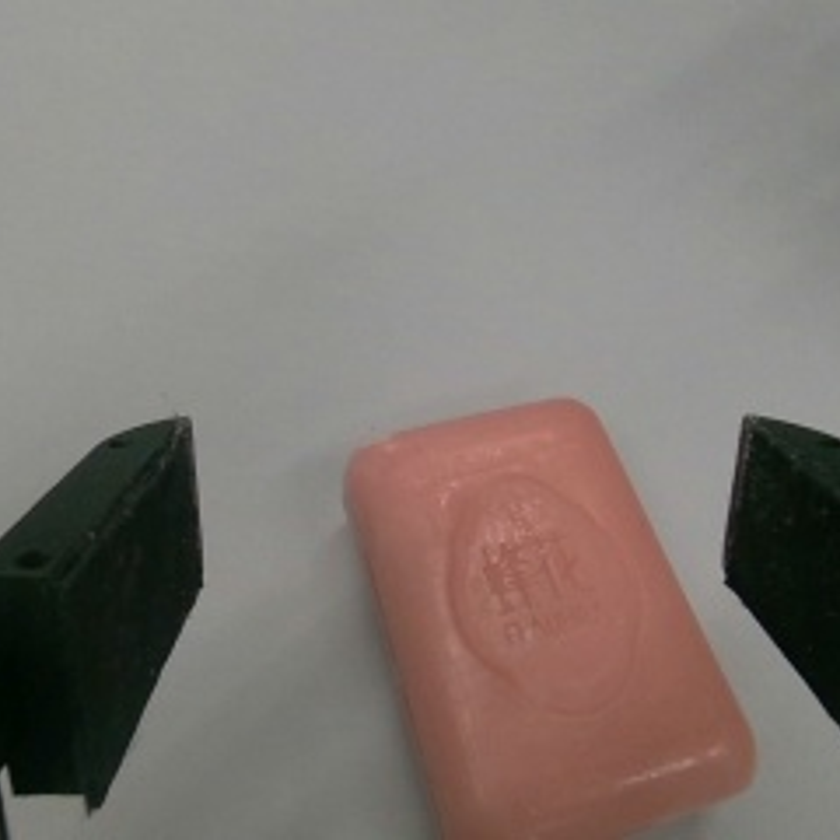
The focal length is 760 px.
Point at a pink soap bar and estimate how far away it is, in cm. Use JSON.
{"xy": [582, 733], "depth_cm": 12.1}
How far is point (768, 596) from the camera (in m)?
0.09
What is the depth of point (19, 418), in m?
0.18
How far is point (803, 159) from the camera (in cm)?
23.5
